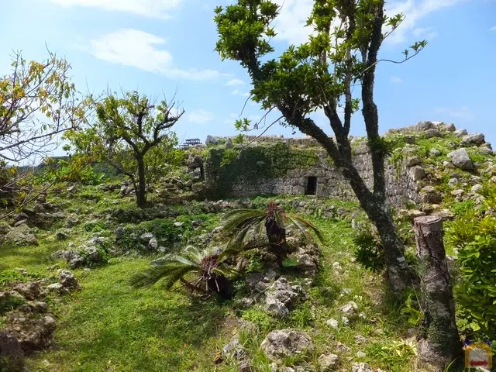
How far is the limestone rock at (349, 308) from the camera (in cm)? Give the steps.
Edges: (339, 308), (358, 308)
Physical span ≈ 25.8 cm
Apparent span = 358 - 339 = 19 px
Focal length ≈ 370 px
Distance from the camera = focal length * physical span / apparent span = 370 * 25.8 / 19 = 502.4 cm
